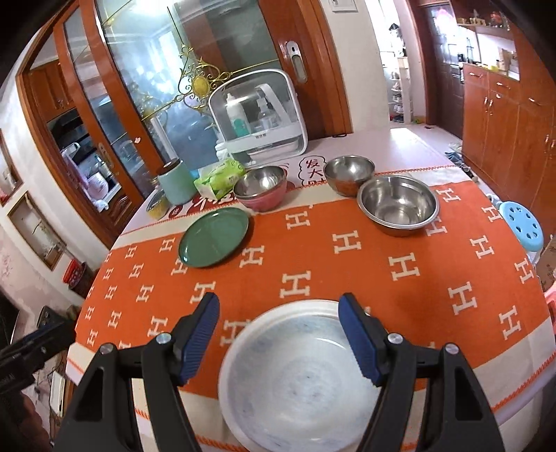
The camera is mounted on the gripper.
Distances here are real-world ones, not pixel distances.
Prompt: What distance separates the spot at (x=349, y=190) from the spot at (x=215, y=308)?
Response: ~0.359 m

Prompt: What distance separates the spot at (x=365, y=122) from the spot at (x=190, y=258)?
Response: ~0.721 m

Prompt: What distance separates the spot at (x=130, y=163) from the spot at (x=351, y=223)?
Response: ~1.057 m

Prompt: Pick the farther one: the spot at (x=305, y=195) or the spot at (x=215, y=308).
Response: the spot at (x=305, y=195)

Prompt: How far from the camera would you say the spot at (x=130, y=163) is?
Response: ~0.832 m

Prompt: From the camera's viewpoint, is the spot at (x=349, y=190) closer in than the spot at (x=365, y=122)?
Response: yes

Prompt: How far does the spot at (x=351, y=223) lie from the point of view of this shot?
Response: ~0.377 m

